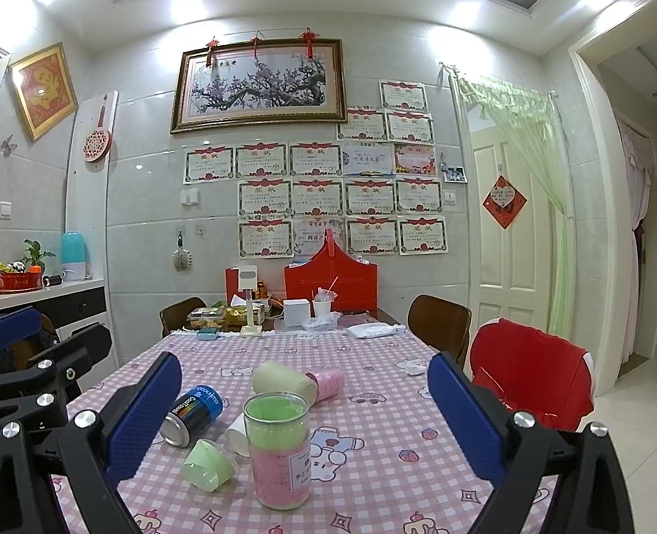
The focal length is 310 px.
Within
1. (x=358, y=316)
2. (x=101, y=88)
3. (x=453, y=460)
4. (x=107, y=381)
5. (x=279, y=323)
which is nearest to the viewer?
(x=453, y=460)

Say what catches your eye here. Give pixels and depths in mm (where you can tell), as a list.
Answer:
- red chair [531,373]: 589 mm
- tall clear cup [277,447]

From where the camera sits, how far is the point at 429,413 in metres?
0.478

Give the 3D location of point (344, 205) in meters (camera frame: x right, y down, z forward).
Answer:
(0.085, -0.308, 1.541)

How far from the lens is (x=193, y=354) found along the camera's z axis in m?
0.784

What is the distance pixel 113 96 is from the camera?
4.425 feet

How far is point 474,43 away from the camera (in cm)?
155.5

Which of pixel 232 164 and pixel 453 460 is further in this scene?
pixel 232 164

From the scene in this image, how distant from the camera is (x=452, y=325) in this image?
96.3 cm

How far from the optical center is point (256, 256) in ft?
4.982

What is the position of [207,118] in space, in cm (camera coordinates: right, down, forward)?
(-64.2, -80.9, 143.8)

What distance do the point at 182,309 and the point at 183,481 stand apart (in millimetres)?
988

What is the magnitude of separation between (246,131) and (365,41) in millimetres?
932

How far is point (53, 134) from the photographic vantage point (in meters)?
1.148

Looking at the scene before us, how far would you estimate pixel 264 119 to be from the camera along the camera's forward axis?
4.801ft

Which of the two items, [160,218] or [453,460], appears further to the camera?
[160,218]

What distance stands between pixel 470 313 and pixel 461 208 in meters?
0.878

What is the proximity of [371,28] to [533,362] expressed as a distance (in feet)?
6.353
